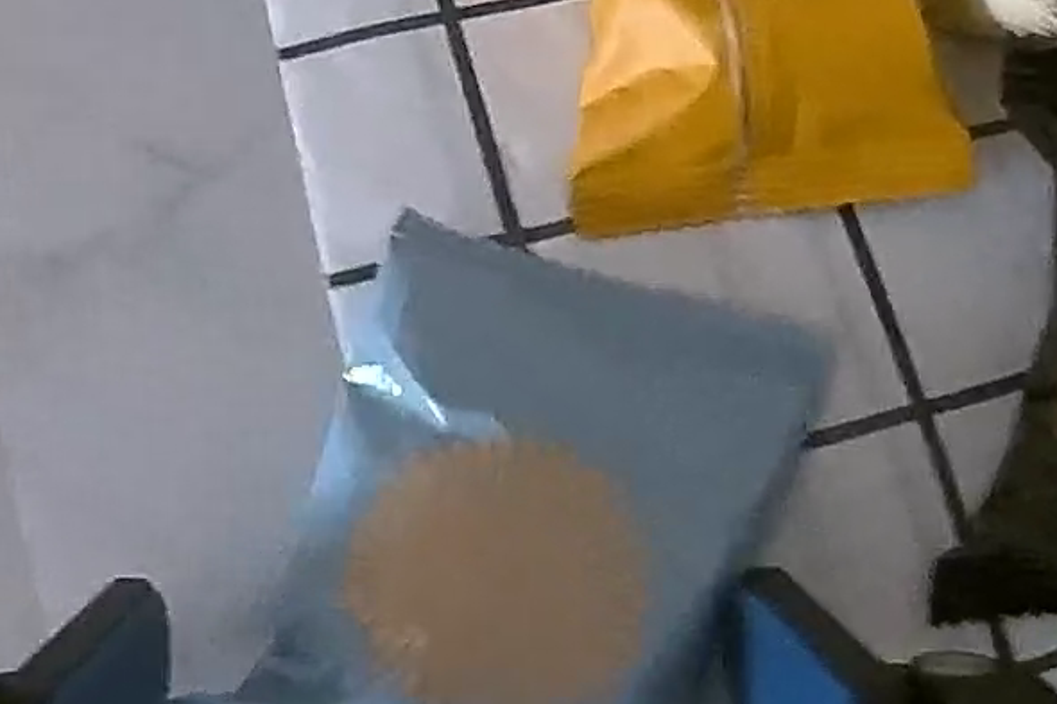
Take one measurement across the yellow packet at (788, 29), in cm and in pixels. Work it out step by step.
True size ≈ 4.7 cm
Edge pixels: (587, 48), (924, 17)
Apparent size = √((924 - 587)² + (48 - 17)²) = 338 px
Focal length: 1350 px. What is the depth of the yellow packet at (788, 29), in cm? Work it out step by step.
Depth = focal length · true size / apparent size = 1350 · 4.7 / 338 = 18.8 cm
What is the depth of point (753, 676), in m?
0.13
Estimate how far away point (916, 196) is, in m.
0.18
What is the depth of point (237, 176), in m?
0.19
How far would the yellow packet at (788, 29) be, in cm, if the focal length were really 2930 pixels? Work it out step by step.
Depth = focal length · true size / apparent size = 2930 · 4.7 / 338 = 40.7 cm
